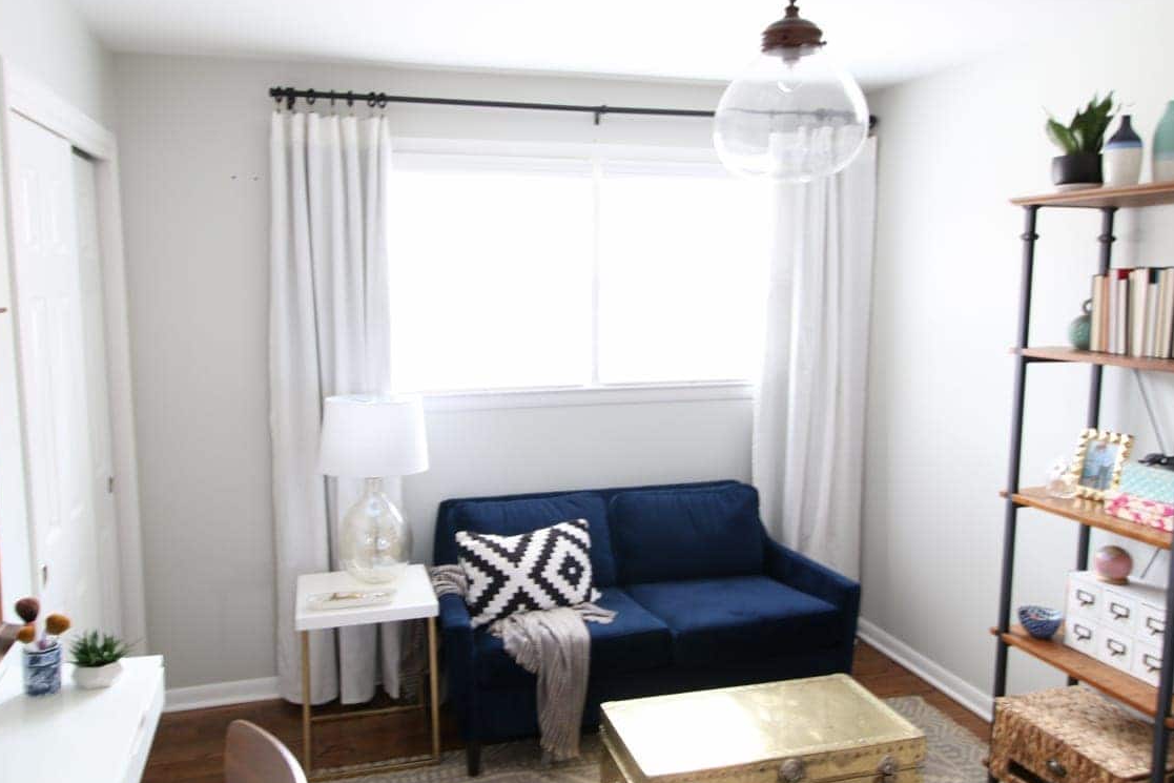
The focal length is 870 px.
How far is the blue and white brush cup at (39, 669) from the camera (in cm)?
182.0
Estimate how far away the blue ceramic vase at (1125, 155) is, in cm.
247.1
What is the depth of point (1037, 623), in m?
2.79
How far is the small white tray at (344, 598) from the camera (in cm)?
305.9
